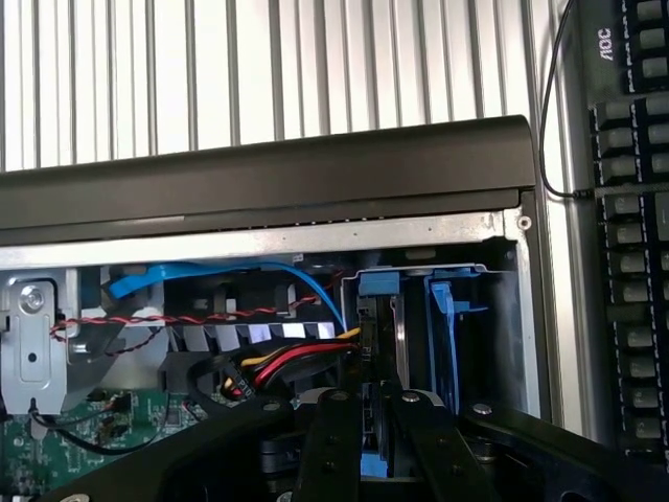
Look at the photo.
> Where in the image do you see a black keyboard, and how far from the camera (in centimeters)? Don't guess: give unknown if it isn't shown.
(627, 261), 26.4 cm
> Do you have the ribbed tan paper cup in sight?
no
